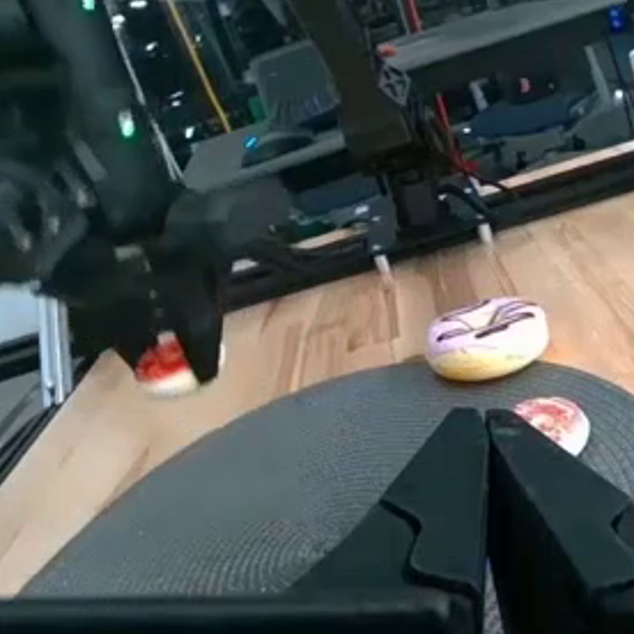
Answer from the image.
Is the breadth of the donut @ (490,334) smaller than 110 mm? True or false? true
